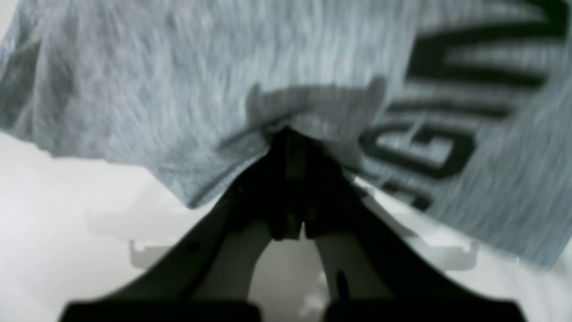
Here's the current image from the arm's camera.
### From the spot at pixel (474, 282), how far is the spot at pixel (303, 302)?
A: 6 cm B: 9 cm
B: 9 cm

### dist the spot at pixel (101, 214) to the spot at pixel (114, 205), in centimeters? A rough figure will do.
1 cm

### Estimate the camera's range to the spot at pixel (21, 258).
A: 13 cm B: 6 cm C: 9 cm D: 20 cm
A: 13 cm

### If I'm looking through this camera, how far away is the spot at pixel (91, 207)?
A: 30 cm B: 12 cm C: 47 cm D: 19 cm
B: 12 cm

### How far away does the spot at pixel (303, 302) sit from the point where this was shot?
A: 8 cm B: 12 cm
B: 12 cm

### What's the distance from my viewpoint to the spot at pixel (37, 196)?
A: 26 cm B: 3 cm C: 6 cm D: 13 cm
D: 13 cm

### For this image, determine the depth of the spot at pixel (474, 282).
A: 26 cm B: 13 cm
B: 13 cm

